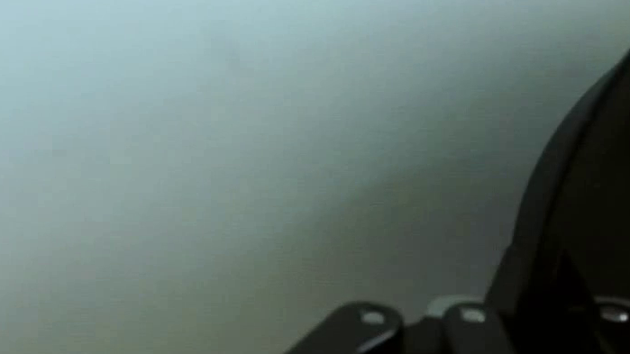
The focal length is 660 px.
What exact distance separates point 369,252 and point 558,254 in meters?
0.07

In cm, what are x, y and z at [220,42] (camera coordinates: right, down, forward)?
(-2.3, -3.3, 17.3)

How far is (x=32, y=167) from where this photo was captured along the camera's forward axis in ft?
0.54

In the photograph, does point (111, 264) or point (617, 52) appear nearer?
point (111, 264)

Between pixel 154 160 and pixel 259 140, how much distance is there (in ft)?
0.09

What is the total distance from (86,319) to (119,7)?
78 mm

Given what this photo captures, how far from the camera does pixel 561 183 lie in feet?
0.42

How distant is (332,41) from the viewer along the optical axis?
0.18 metres

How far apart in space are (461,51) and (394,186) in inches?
1.74

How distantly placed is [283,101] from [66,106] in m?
0.05

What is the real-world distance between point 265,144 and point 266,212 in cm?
1.9

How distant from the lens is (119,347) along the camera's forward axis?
0.18 meters

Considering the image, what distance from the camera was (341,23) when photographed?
18.1 cm

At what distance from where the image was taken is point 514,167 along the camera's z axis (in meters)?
0.21

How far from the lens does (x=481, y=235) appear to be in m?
0.21

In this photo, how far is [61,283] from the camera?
0.565ft

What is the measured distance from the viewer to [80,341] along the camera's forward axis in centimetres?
17.6

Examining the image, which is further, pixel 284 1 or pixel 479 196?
pixel 479 196

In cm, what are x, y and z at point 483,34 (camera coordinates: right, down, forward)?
(5.0, -4.2, 19.4)

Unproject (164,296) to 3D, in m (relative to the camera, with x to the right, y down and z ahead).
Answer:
(-0.039, 0.032, 0.180)
